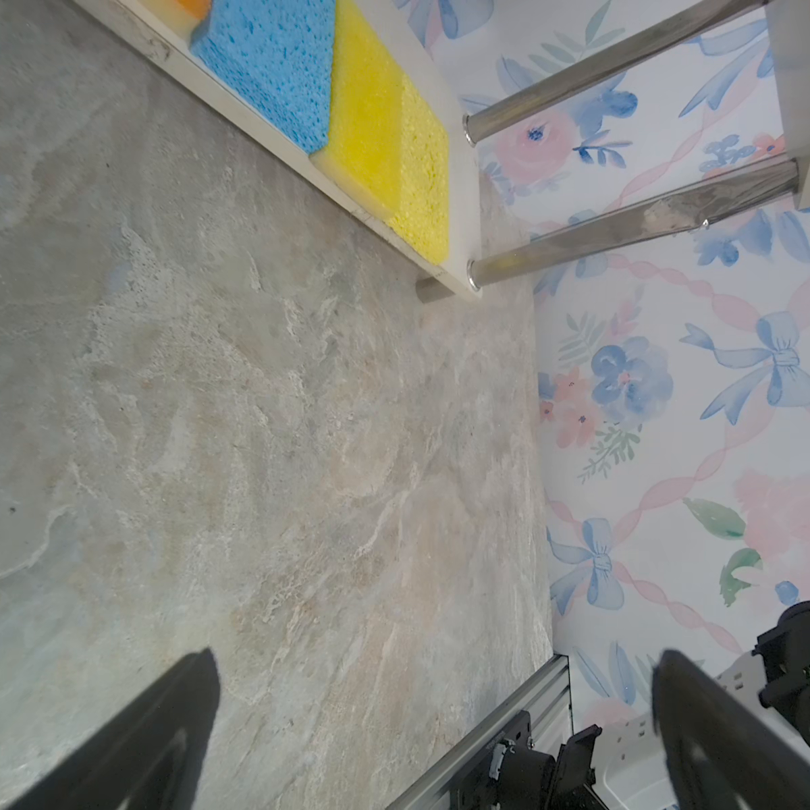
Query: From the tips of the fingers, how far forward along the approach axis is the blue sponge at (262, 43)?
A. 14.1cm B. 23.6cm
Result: B
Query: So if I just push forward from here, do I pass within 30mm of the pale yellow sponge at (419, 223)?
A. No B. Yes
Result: A
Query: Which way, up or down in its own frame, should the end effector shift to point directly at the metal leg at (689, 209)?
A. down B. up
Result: B
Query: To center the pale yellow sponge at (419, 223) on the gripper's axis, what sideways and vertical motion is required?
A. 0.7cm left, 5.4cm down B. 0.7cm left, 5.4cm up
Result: B
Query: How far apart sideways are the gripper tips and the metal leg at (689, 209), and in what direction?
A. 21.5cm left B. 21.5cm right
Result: B
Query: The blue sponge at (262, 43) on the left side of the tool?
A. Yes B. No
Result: A
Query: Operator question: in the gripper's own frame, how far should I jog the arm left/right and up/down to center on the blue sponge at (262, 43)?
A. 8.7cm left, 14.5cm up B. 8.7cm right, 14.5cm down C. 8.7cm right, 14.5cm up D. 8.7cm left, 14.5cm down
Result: A
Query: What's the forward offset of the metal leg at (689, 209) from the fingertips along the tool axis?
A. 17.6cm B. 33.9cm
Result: B
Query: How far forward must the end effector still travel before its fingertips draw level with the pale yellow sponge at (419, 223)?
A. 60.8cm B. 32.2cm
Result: B
